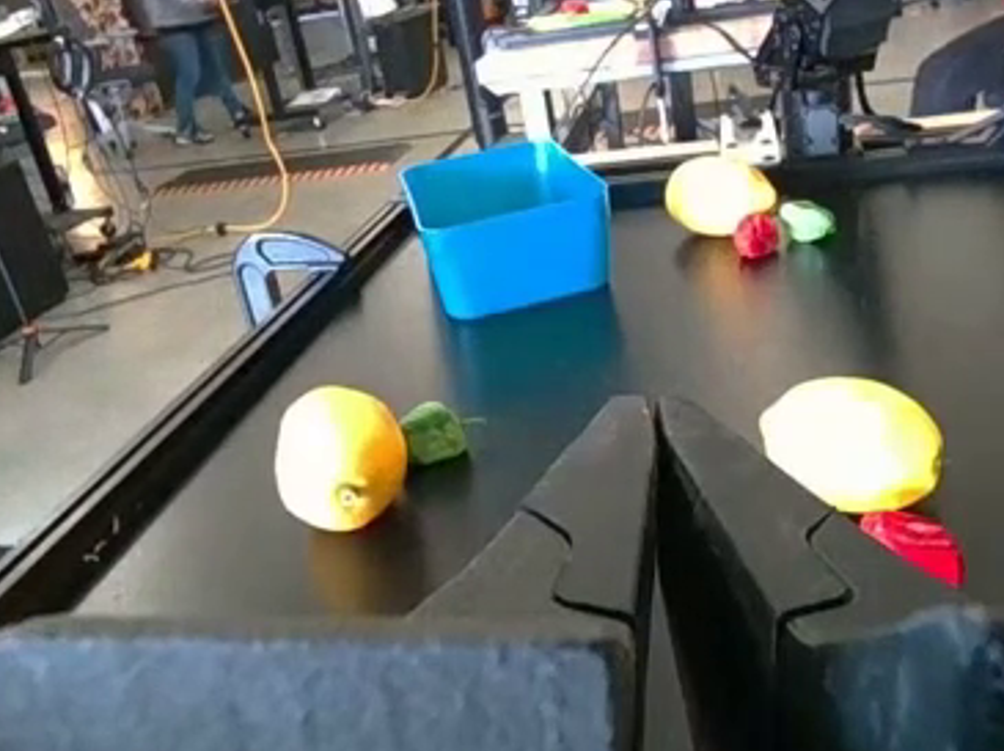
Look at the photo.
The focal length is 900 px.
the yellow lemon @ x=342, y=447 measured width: 5 centimeters
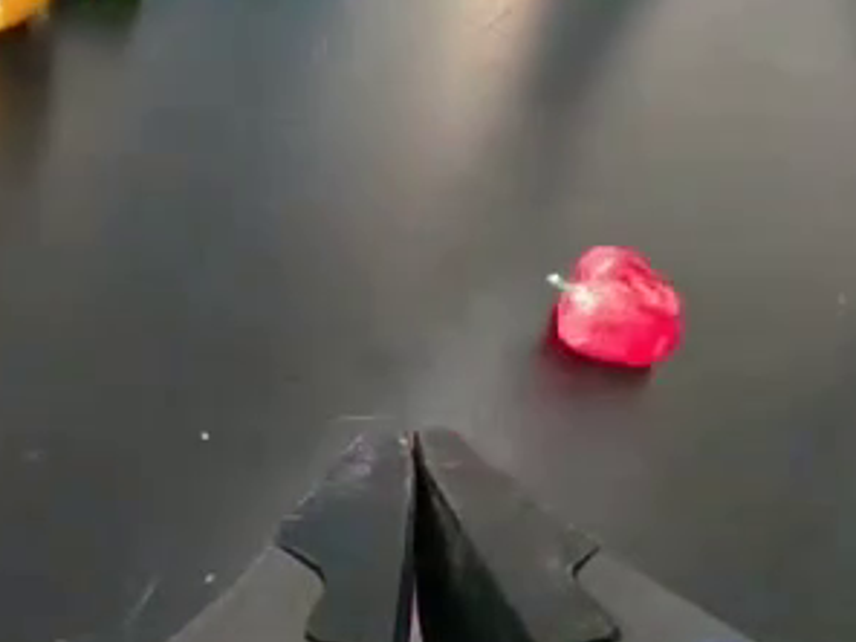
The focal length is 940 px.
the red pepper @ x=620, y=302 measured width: 3 centimeters
